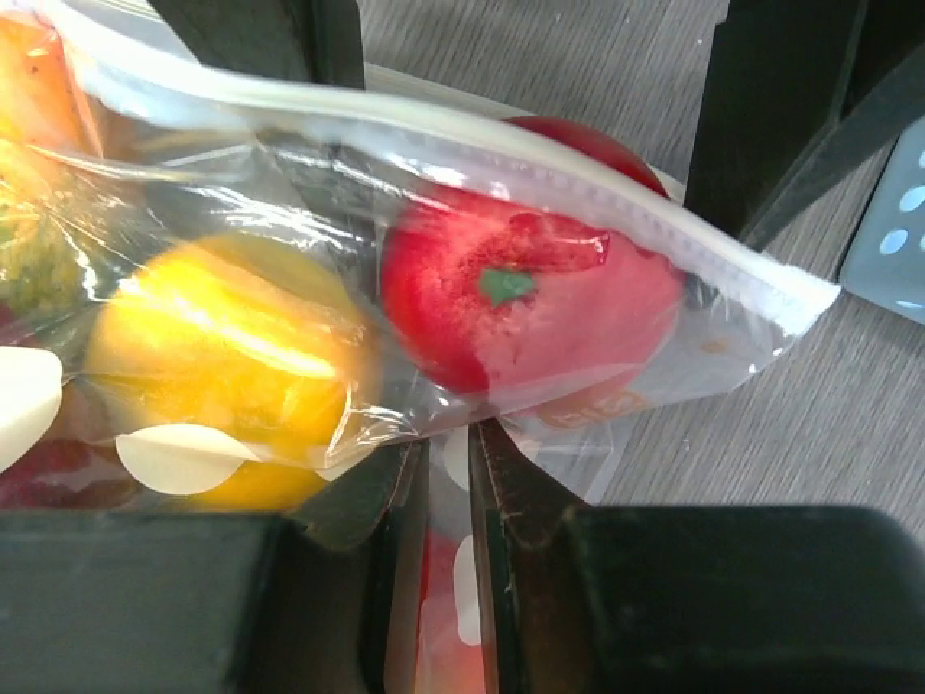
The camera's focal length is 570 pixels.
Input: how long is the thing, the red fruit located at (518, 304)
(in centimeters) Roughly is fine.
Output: It's 6 centimeters long.
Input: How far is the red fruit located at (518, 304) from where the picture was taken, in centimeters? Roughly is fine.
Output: I'd estimate 12 centimeters.
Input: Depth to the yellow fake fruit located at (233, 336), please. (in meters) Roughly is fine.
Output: Its depth is about 0.12 meters.
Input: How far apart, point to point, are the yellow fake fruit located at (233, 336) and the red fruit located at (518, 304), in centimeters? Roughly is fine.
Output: My estimate is 6 centimeters.
